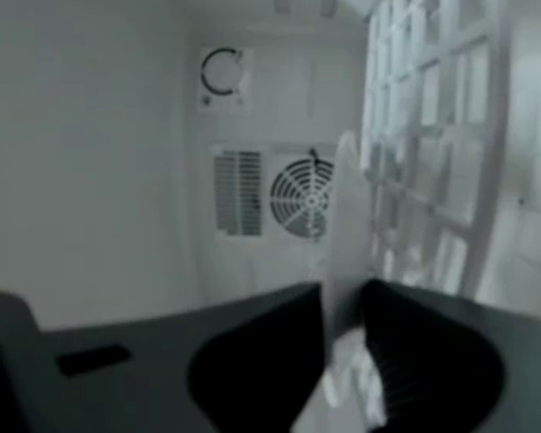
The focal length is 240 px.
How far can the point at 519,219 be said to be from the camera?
18.8cm

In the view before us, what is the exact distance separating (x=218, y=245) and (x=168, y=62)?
18.3 centimetres

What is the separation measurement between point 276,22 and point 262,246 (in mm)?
223

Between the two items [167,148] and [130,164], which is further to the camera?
[167,148]

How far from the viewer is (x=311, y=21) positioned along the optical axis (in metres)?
0.167

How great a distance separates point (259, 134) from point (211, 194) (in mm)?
78

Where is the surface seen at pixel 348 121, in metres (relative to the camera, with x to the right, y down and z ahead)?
(0.072, -0.091, 0.208)

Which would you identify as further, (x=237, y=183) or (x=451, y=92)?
(x=237, y=183)

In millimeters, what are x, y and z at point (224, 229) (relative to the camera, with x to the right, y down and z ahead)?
(-48, 14, 263)

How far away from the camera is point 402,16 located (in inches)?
3.65

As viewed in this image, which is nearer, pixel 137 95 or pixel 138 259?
pixel 137 95

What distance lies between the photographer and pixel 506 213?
0.682ft

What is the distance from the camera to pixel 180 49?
0.191 meters

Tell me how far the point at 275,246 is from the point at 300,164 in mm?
94

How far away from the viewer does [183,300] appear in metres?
0.258

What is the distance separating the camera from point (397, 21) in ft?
0.325

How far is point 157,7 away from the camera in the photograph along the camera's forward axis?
0.143 metres

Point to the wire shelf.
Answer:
[441, 116]

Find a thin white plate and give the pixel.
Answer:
(340,229)
